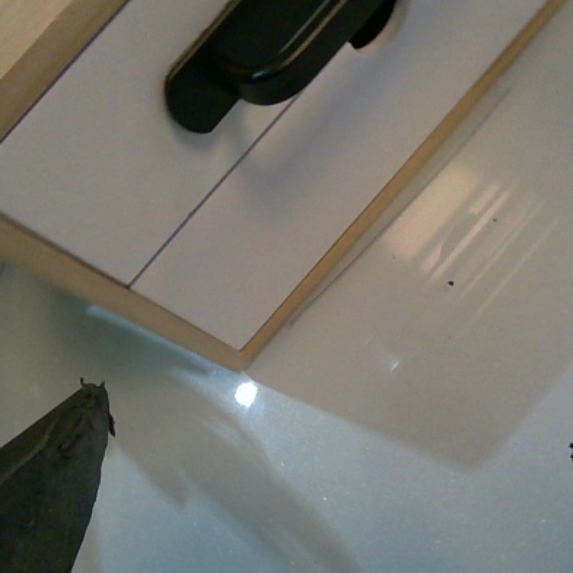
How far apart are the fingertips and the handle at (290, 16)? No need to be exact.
0.15 m in a straight line.
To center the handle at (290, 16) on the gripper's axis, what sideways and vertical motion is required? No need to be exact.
Move the gripper 0.01 m to the left and 0.05 m up.
